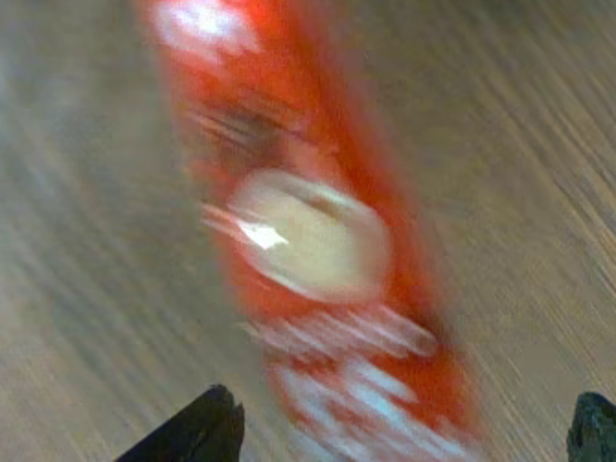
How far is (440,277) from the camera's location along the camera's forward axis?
0.697 ft

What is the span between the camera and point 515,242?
0.21 metres

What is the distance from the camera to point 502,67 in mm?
214

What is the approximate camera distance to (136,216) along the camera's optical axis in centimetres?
22.8

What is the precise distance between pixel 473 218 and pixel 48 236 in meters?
0.15

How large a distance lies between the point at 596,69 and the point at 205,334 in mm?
174

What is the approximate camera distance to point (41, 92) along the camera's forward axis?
235 mm

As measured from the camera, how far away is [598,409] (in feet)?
0.26

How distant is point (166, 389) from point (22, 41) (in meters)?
0.14

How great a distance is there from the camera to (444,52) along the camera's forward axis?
0.712 feet

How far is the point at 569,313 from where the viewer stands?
205 millimetres

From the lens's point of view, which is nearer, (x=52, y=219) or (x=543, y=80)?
(x=543, y=80)

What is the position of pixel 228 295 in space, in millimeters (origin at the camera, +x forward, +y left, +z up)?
(222, 27, -23)

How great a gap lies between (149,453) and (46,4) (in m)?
0.21

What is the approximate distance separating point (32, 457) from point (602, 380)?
7.97 inches

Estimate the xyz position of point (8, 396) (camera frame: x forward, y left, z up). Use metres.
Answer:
(0.230, 0.103, -0.058)

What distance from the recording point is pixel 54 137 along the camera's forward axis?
23.4 cm

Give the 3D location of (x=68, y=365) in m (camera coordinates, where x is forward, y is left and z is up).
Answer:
(0.228, 0.083, -0.047)

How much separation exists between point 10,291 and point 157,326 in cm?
5.4
